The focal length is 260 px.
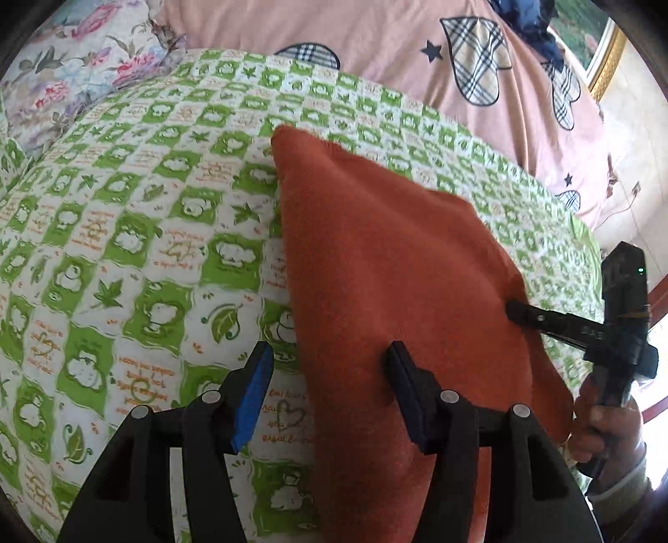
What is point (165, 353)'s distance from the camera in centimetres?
11.6

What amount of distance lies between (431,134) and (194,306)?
0.459 metres

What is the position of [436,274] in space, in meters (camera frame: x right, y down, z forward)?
(0.075, -0.004, 0.168)

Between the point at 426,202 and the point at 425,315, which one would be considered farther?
the point at 426,202

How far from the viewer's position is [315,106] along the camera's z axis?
0.308 m

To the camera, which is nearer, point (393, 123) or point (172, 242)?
point (172, 242)

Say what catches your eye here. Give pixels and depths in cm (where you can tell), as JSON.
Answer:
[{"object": "pink quilt", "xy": [375, 37]}, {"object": "garment", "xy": [388, 292], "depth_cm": 14.4}, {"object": "flowered pillow", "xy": [70, 70]}, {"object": "green-and-white checked bedspread", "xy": [125, 250], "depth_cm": 13.5}]

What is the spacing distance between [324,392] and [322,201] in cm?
11.2

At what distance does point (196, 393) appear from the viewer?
11.3 cm

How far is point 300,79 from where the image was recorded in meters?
0.320

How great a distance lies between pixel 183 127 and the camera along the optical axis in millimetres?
217

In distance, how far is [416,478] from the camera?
90 millimetres

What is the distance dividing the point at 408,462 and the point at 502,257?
0.204 meters

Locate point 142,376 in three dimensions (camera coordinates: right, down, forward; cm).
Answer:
(-10.0, 5.2, 10.4)

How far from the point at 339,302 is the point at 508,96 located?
57.5 centimetres

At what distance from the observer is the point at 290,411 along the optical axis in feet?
0.413

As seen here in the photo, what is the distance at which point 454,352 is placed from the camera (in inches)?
5.72

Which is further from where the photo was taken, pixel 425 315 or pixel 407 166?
pixel 407 166
